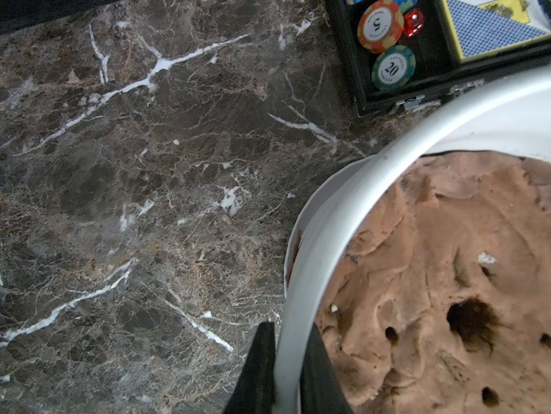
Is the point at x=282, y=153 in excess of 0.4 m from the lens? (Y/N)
N
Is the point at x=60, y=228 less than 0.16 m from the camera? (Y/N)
N
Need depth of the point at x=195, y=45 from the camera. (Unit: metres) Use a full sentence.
The distance between the camera and the point at x=195, y=45 comes out to 0.262 m.
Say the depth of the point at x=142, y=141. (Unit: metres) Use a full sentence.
From the viewpoint of this photo, the point at x=142, y=141 is 0.262 m away.
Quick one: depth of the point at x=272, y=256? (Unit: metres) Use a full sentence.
Along the camera's viewing axis, the point at x=272, y=256 is 0.241 m out.
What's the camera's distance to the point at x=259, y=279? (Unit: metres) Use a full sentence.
The point at x=259, y=279 is at a depth of 0.241 m.
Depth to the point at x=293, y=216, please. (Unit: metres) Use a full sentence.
In this image, the depth of the point at x=293, y=216 is roughly 0.241 m.
